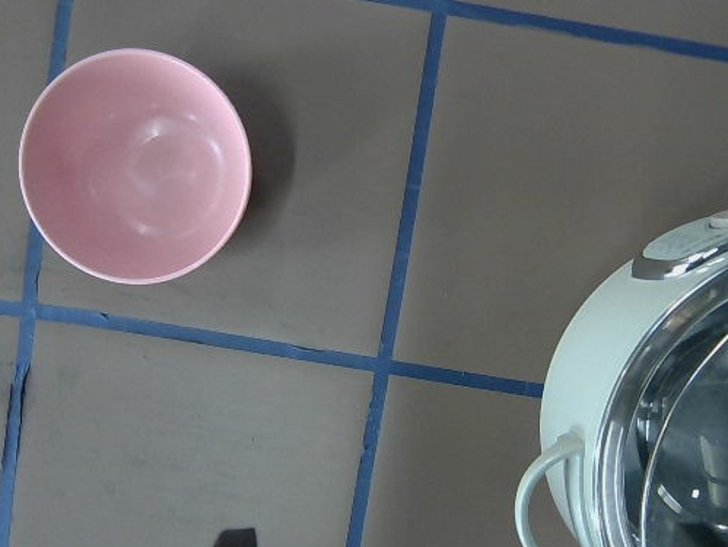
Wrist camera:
The distance from the camera to the spot at <28, 159> is 407 mm.
The segment joining the spot at <469, 489> and the spot at <48, 209> has a length of 321 mm.
The Euclidean distance from the spot at <692, 410> to the spot at <28, 159> measures 420 mm.
In this image, the depth of the spot at <674, 158> is roughly 435 mm.
The camera depth at the spot at <48, 209> is 415 mm.
From where the picture was taken, the spot at <301, 390> is about 460 mm away.
distance from the spot at <301, 390> to the spot at <674, 158> is roughly 293 mm
